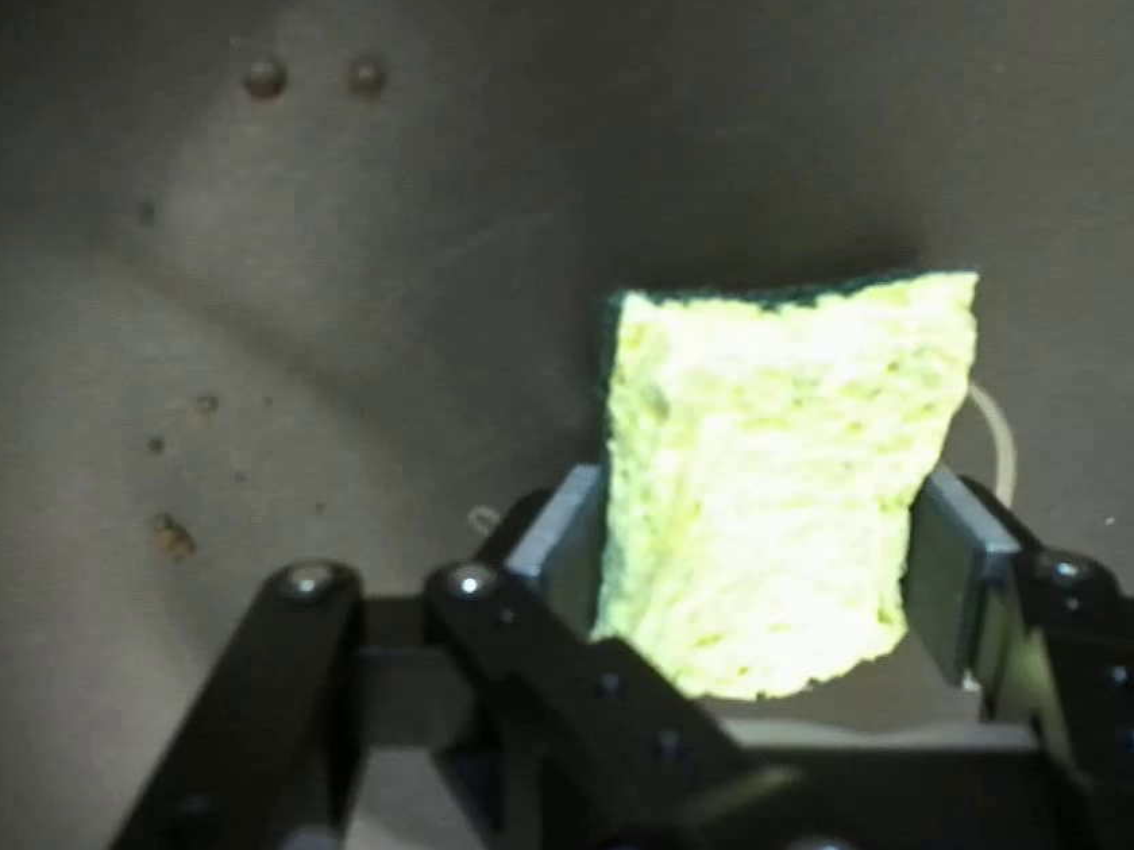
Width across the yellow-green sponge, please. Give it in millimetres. approx. 46 millimeters
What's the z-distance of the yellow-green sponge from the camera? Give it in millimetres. approx. 142 millimeters
